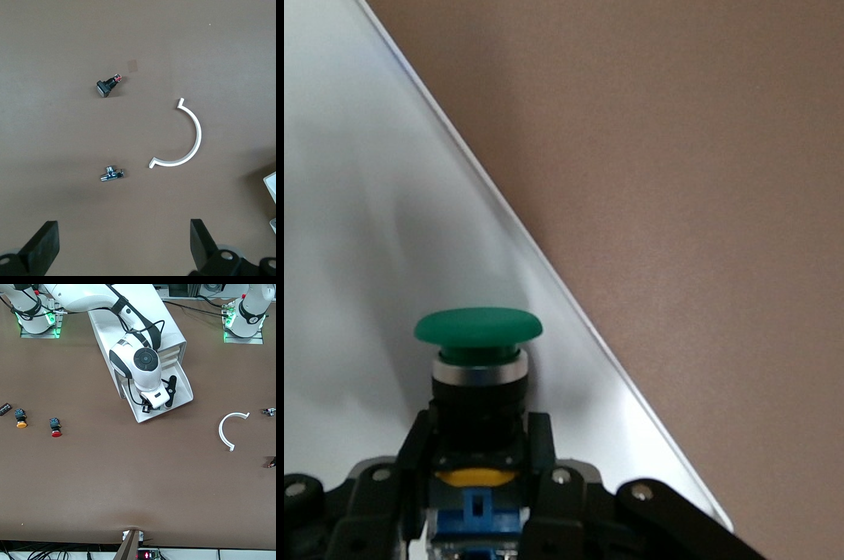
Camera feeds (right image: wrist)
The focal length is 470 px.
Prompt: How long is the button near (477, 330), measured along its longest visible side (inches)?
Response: Around 1.4in, longest side.

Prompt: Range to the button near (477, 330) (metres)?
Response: Its depth is about 0.132m.

